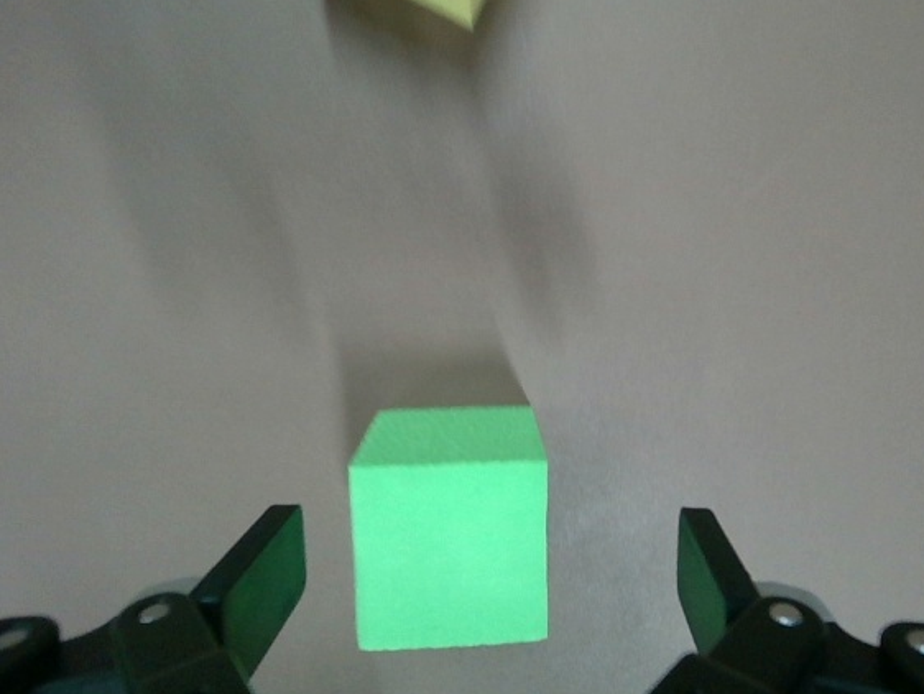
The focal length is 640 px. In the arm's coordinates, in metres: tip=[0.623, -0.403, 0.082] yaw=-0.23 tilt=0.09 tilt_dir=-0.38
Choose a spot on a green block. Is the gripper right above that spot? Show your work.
Green block: pixel (448, 481)
Where the gripper would land: (488, 511)
Gap right in the image ≈ -0.011 m
Gap up in the image ≈ 0.010 m
Image right, in the arm's axes = (cos(yaw), sin(yaw)) = (cos(-0.23), sin(-0.23)) = (0.974, -0.228)
Image up, in the arm's axes = (-sin(yaw), cos(yaw)) = (0.228, 0.974)
Move = gap right × image right + gap up × image up = -0.011 × (0.974, -0.228) + 0.010 × (0.228, 0.974) = (-0.008, 0.012) m
Goal = tip + move = (0.623, -0.403) + (-0.008, 0.012) = (0.615, -0.391) m
Distance to move = √((-0.008)² + 0.012²) = 0.014 m
Lined up (within 0.02 m)? 0.014 < 0.02, so yes
